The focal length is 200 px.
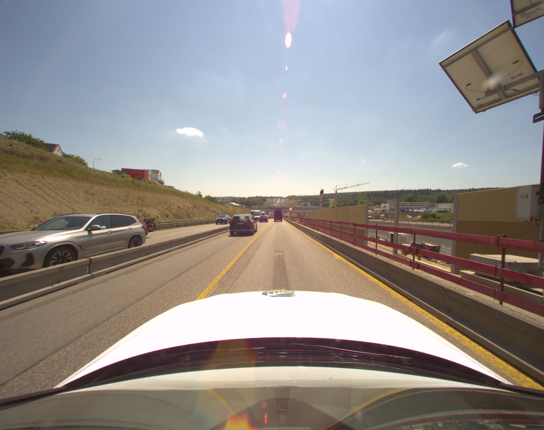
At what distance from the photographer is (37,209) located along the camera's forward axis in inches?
632

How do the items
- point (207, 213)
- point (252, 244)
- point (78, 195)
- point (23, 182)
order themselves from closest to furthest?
point (252, 244) → point (23, 182) → point (78, 195) → point (207, 213)

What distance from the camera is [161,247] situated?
822 cm

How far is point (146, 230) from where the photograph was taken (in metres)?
9.19

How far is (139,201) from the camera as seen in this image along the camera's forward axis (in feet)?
103

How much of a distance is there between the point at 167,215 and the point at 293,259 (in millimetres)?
31567

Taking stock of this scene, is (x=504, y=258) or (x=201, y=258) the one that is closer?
(x=504, y=258)

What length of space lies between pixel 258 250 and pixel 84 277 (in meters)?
5.49

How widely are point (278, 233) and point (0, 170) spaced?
80.8 feet

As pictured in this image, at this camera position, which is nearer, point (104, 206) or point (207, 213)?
point (104, 206)

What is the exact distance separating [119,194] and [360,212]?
3217cm

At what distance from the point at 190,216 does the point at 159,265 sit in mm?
36685

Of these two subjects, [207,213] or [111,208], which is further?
[207,213]

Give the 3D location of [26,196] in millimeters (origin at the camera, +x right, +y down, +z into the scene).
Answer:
(-20280, -1359, 16591)

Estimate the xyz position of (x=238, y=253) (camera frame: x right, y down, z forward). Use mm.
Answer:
(-1522, 1578, 8192)

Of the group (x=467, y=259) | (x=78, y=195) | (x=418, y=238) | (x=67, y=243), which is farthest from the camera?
(x=418, y=238)

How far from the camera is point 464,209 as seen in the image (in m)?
9.22

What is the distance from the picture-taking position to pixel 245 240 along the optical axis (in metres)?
12.5

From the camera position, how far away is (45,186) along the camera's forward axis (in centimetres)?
1958

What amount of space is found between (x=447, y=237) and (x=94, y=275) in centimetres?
817

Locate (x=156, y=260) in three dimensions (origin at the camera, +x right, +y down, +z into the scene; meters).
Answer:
(-4.23, 1.61, 7.19)

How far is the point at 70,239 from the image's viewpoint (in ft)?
19.8

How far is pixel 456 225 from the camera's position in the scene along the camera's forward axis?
9.65 metres
